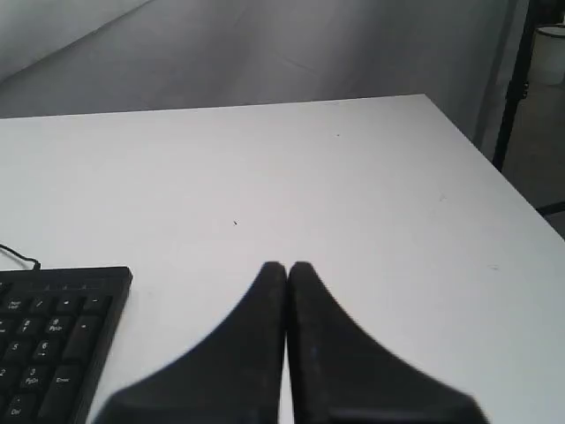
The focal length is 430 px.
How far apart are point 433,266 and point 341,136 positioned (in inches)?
9.28

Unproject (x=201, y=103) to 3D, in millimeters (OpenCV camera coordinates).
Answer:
(-153, -174, 833)

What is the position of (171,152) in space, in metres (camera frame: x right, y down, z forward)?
(-0.131, -0.050, 0.517)

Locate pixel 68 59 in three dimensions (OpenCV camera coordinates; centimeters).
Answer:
(-36.7, -23.3, 75.6)

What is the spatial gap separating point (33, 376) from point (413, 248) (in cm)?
28.5

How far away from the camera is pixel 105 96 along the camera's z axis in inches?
31.48

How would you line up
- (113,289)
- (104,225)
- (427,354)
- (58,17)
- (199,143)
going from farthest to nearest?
(58,17)
(199,143)
(104,225)
(113,289)
(427,354)

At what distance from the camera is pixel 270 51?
2.607ft

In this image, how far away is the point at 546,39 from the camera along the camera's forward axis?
0.77m

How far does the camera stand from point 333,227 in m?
0.39

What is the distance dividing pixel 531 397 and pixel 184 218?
0.977 ft

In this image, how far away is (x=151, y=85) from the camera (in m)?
0.80

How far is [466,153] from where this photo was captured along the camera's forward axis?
0.50m

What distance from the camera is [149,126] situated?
576 millimetres

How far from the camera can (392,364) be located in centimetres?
6.7

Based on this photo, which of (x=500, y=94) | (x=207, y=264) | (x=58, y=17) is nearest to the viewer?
(x=207, y=264)

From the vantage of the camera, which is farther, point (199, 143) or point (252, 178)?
point (199, 143)

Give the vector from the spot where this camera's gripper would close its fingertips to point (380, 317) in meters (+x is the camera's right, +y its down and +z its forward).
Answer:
(0.068, 0.053, 0.187)

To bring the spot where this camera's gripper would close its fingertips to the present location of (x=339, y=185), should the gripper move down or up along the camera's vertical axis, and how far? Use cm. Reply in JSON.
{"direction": "up", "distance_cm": 4.3}

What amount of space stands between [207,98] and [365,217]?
52.0 centimetres

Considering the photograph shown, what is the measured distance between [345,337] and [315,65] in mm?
793

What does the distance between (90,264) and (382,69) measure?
0.67 meters

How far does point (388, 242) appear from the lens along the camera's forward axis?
37.3 cm

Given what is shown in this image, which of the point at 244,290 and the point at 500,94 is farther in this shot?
the point at 500,94

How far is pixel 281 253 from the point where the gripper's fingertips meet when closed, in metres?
0.24

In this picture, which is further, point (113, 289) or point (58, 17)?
point (58, 17)

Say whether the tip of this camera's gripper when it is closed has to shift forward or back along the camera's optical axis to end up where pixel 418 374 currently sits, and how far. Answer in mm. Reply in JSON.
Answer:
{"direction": "back", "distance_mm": 56}
